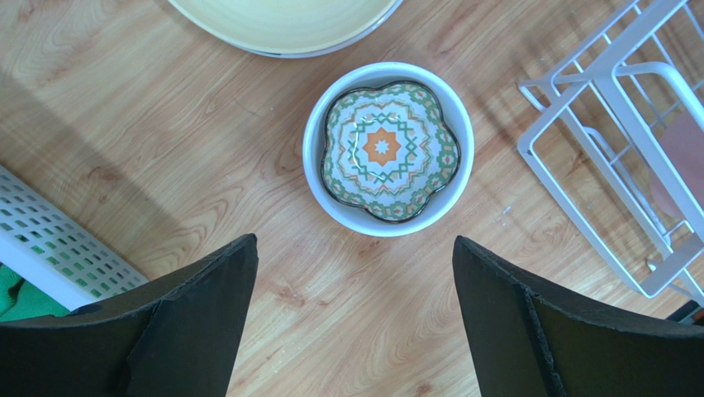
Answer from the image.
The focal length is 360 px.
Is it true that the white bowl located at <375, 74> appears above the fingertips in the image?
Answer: yes
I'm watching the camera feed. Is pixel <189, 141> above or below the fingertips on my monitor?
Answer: above
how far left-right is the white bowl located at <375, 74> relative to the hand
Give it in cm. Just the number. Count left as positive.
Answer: -1.2
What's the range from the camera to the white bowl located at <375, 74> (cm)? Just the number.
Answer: 23.2
